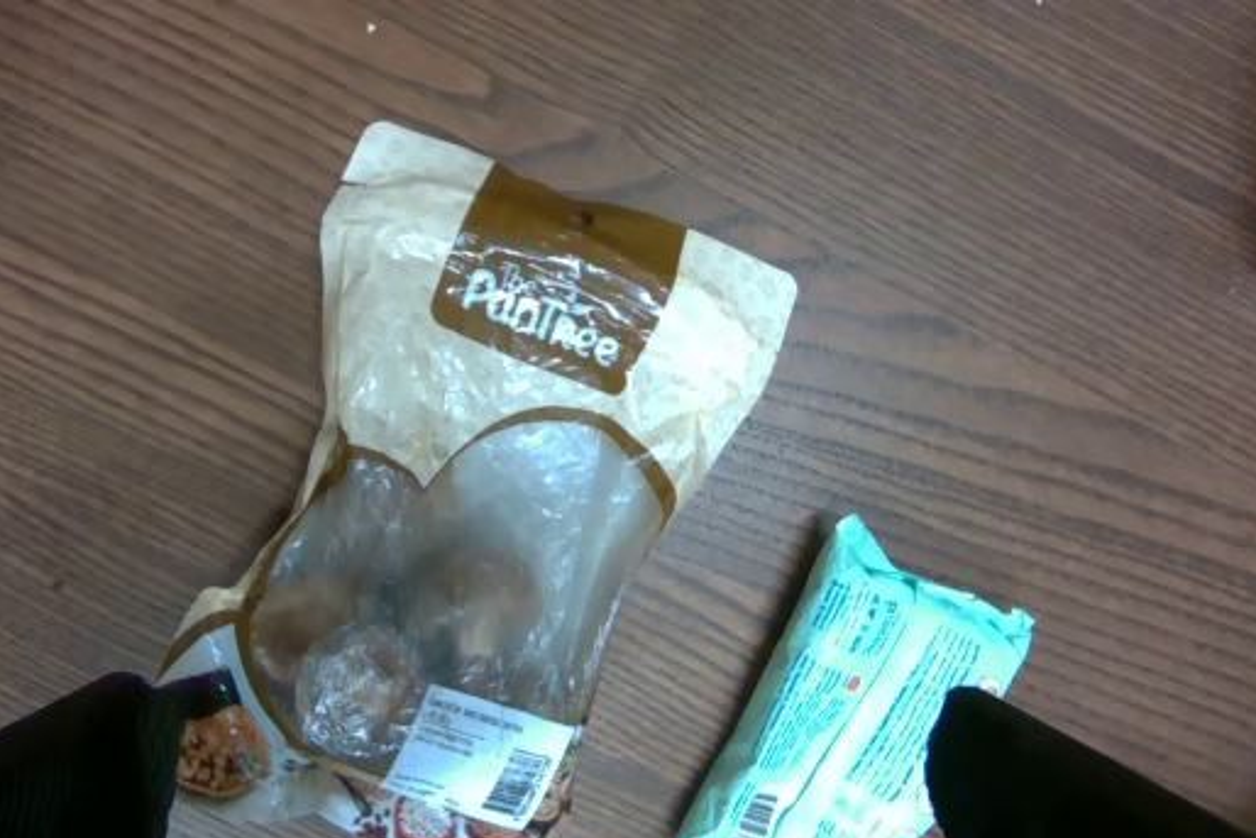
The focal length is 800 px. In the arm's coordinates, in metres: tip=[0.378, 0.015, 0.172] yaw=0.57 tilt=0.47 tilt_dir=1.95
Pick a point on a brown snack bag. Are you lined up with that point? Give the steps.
Brown snack bag: at (492, 489)
Where the gripper would land: (496, 555)
Gap right in the image ≈ -0.001 m
Gap up in the image ≈ 0.020 m
Image right, in the arm's axes = (cos(yaw), sin(yaw)) = (cos(0.57), sin(0.57)) = (0.842, 0.540)
Image up, in the arm's axes = (-sin(yaw), cos(yaw)) = (-0.540, 0.842)
Move = gap right × image right + gap up × image up = -0.001 × (0.842, 0.540) + 0.020 × (-0.540, 0.842) = (-0.012, 0.016) m
New position = tip + move = (0.378, 0.015) + (-0.012, 0.016) = (0.366, 0.031) m
Length of the move = √((-0.012)² + 0.016²) = 0.02000 m
Lined up (within 0.02 m)? 0.02000 ≥ 0.02, so no
